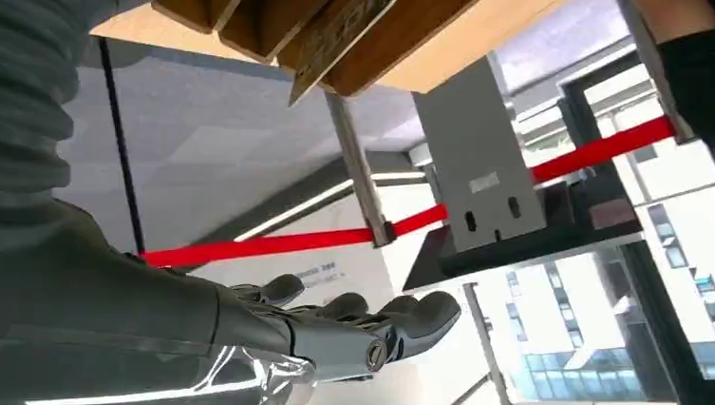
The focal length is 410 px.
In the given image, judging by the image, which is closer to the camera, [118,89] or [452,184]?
[452,184]

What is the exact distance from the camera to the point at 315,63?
137 millimetres

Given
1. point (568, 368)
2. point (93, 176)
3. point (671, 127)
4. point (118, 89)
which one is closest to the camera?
point (671, 127)

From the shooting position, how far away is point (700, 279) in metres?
2.93

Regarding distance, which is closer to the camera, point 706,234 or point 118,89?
point 118,89

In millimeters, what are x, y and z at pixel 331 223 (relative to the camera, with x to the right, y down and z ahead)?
(-223, 183, 3534)

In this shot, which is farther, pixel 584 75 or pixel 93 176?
pixel 584 75

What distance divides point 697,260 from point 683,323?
0.46 metres

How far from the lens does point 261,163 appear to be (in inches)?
119.01

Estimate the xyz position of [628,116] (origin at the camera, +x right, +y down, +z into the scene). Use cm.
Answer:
(215.9, -68.8, 330.9)

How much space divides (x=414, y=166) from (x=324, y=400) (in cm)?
230.7

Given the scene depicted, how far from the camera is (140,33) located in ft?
1.00

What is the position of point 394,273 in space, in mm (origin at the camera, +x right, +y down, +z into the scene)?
(284, 548, 3204)

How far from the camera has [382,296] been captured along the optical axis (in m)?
3.20

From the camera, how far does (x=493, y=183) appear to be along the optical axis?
0.94 m

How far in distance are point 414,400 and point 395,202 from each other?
5.123ft

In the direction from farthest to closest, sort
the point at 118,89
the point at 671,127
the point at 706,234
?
1. the point at 706,234
2. the point at 118,89
3. the point at 671,127

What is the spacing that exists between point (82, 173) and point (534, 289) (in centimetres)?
365.8

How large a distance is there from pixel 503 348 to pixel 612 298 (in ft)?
3.57

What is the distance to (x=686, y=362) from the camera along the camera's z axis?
2702mm

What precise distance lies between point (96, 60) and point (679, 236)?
373.6 centimetres

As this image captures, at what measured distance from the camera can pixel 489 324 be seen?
4.00 meters

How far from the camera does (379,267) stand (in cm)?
321.8
